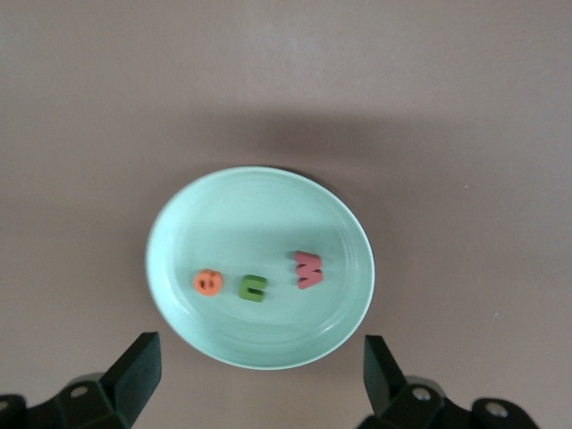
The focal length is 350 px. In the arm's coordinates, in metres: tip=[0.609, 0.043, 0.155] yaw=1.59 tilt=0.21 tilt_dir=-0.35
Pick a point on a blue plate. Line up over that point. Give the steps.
Blue plate: at (239, 222)
Spot straight below the gripper: (287, 230)
Offset right in the image ≈ -0.043 m
Offset up in the image ≈ 0.007 m
Image right, in the arm's axes = (cos(yaw), sin(yaw)) = (cos(1.59), sin(1.59)) = (-0.019, 1.000)
Image up, in the arm's axes = (-sin(yaw), cos(yaw)) = (-1.000, -0.019)
Move = offset right × image right + offset up × image up = -0.043 × (-0.019, 1.000) + 0.007 × (-1.000, -0.019) = (-0.006, -0.043) m
Target = tip + move = (0.609, 0.043) + (-0.006, -0.043) = (0.603, 0.000) m
Distance to move = √((-0.006)² + (-0.043)²) = 0.043 m
Lined up already (within 0.02 m)? 0.043 ≥ 0.02, so no
